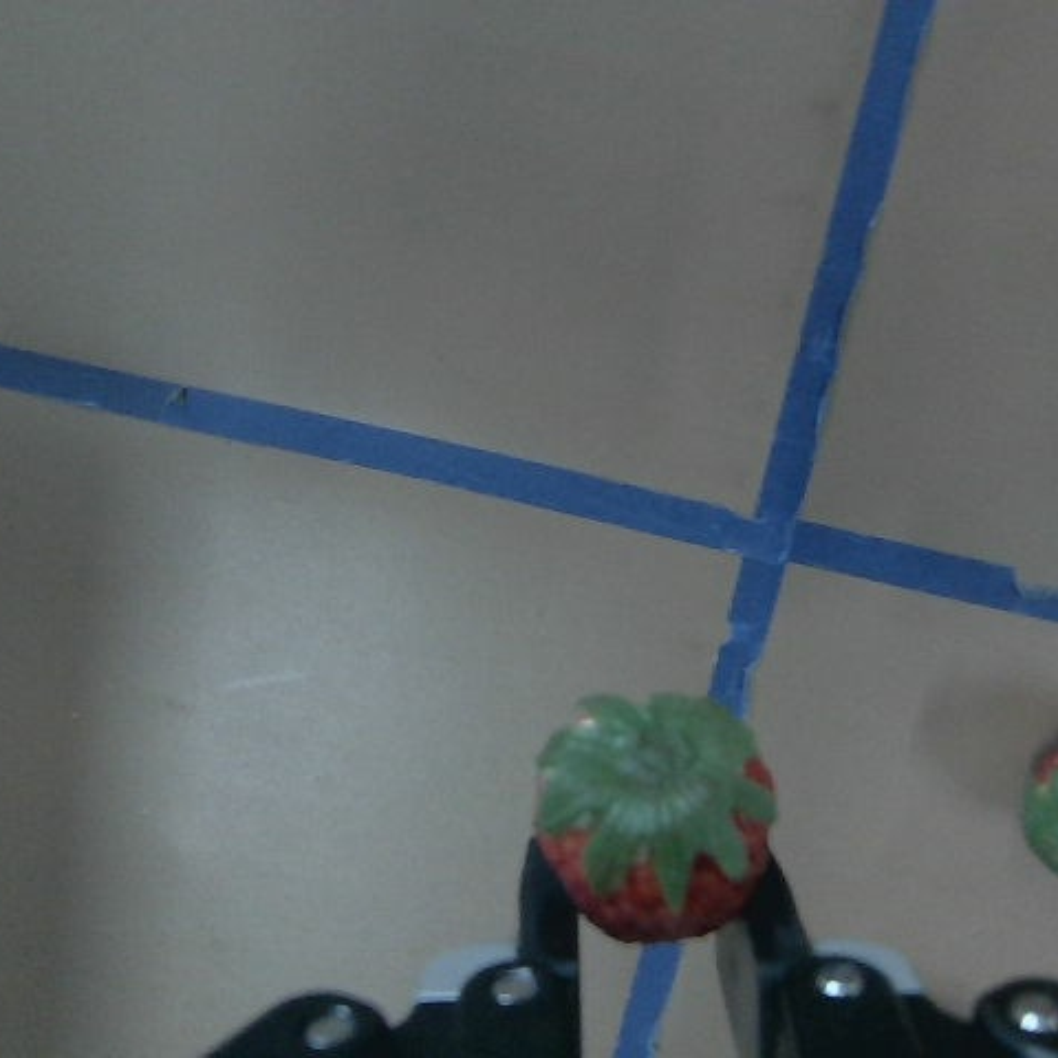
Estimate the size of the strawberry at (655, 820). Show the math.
True span ≈ 3.3 cm
Edge pixels: (655, 695), (655, 940)
Apparent span = 940 - 695 = 245 px
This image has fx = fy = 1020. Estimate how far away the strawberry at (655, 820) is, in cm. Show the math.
Distance = focal length × true span / apparent span = 1020 × 3.3 / 245 = 13.7 cm
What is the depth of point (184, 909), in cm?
25.7
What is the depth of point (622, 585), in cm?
23.2
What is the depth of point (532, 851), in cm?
15.4
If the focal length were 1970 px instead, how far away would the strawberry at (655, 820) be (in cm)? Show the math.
Distance = focal length × true span / apparent span = 1970 × 3.3 / 245 = 26.5 cm
